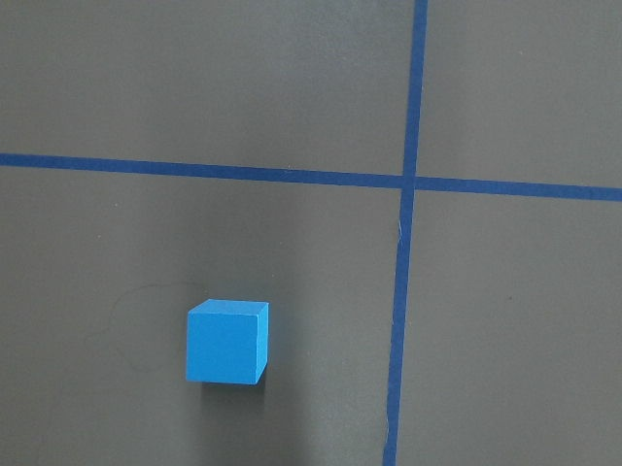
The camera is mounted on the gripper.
How distant is the spot at pixel x=266, y=35 from the spot at pixel x=211, y=366 (inches)? Round it.
I'd say 10in.
Could you figure out which of the spot at pixel x=211, y=366 and the spot at pixel x=293, y=195 is farther away?
I think the spot at pixel x=293, y=195.
Say the depth of the spot at pixel x=138, y=179. In inches, please. Round it.
Somewhere near 14in.
Could you estimate how far the spot at pixel x=419, y=60 is from the camera (inches)? Round it.
The depth is 14in.
Camera distance of the spot at pixel x=94, y=74 (inches)? Round it.
About 14in.
